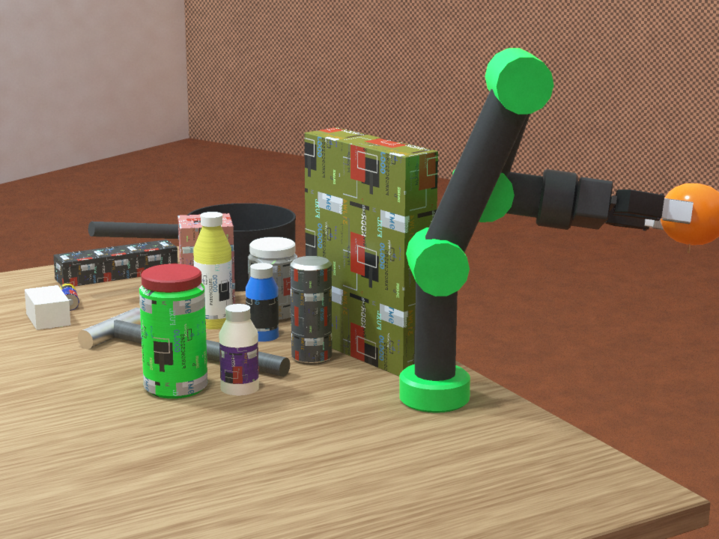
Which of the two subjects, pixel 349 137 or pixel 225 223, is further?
pixel 225 223

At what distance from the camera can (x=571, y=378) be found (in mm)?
3440

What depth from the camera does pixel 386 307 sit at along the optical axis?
1740 mm

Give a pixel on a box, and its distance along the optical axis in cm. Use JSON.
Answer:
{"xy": [112, 262], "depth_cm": 212.0}

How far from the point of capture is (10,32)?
5.31 m

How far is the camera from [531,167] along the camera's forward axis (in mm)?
5262

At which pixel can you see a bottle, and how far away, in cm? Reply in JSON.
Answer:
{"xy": [214, 268], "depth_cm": 189.1}

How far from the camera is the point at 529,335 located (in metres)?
3.75

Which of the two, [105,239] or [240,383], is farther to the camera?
[105,239]

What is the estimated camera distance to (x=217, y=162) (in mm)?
5765

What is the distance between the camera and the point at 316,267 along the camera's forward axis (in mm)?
1748

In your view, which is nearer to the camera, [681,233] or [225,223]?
[681,233]

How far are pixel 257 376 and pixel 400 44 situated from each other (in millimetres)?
3924

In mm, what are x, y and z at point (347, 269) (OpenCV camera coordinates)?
(-16, 0, 1786)

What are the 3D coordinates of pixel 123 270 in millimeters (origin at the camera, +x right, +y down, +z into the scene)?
(-366, 2, 2132)

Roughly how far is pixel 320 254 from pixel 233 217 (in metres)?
0.42

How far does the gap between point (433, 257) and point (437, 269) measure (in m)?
0.01

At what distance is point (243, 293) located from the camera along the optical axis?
6.801 ft

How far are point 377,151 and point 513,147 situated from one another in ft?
0.60
